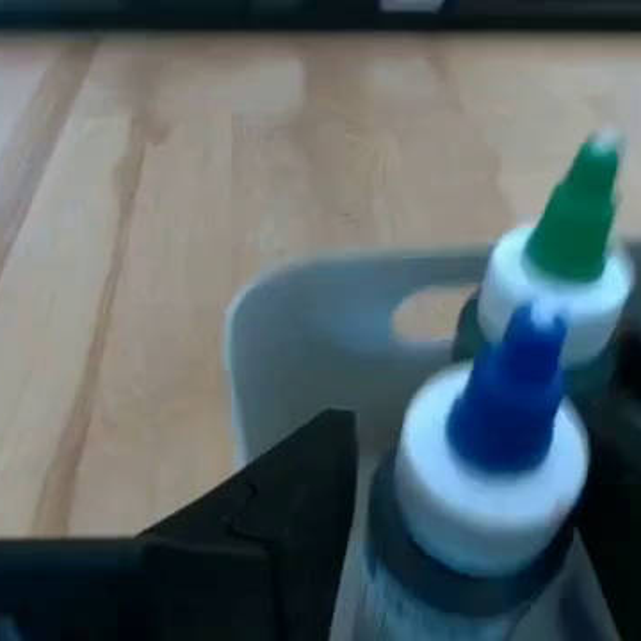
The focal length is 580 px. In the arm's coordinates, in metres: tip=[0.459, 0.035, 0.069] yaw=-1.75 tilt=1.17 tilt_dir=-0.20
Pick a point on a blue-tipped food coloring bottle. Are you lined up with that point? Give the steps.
Blue-tipped food coloring bottle: at (495, 453)
Where the gripper would land if it went straight down: (431, 589)
Offset right in the image ≈ 0.000 m
Offset up in the image ≈ -0.023 m (measured parallel to the ground, though from here the point appears above the landing spot)
Image right, in the arm's axes = (cos(yaw), sin(yaw)) = (cos(-1.75), sin(-1.75)) = (-0.178, -0.984)
Image up, in the arm's axes = (-sin(yaw), cos(yaw)) = (0.984, -0.178)
Move = offset right * image right + offset up * image up = 0.000 * (-0.178, -0.984) + (-0.023) * (0.984, -0.178) = (-0.023, 0.004) m
New position = tip + move = (0.459, 0.035) + (-0.023, 0.004) = (0.436, 0.039) m
Distance to move = sqrt((-0.023)^2 + 0.004^2) = 0.023 m
Lined up (within 0.02 m)? 0.023 >= 0.02, so no
